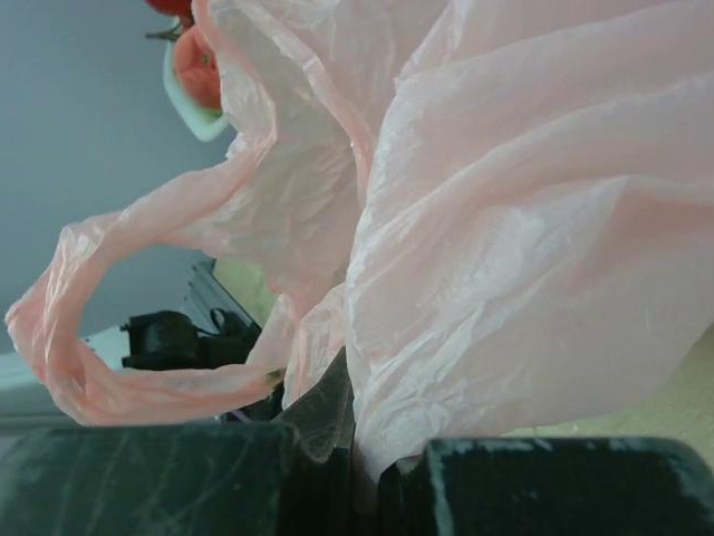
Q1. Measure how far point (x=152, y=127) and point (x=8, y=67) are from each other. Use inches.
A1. 7.3 inches

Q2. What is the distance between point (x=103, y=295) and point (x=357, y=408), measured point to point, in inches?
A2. 32.2 inches

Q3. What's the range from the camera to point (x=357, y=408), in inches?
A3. 3.6 inches

